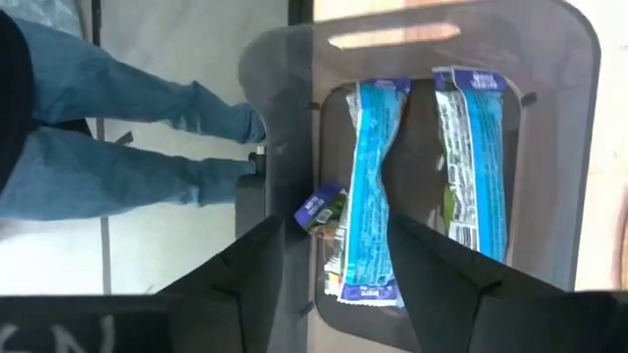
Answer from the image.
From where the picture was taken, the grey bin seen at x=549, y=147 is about 0.165 m away.
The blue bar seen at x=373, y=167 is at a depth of 0.168 m.
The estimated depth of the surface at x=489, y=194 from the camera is 0.154 m.
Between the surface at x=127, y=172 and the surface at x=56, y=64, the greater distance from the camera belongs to the surface at x=127, y=172.
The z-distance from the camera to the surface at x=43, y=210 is 0.492 m.
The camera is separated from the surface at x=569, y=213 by 0.163 m.
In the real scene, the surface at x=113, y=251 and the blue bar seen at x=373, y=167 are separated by 1.636 m, point to point.
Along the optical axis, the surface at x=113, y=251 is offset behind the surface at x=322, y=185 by 1.238 m.
